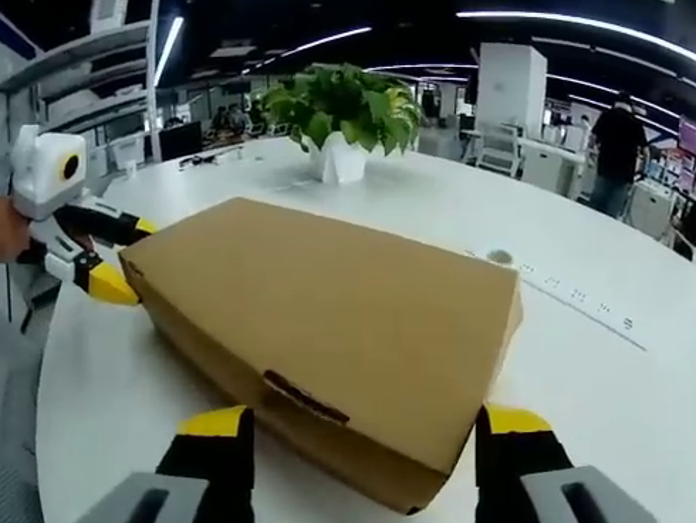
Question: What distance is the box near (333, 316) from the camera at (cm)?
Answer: 14.0 cm.

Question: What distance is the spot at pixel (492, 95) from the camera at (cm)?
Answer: 438.4 cm.

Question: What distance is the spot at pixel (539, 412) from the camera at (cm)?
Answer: 17.5 cm.

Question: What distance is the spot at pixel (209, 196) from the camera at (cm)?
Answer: 66.8 cm.

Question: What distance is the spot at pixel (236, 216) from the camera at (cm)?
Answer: 25.5 cm.

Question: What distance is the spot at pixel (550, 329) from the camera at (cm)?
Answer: 25.7 cm.

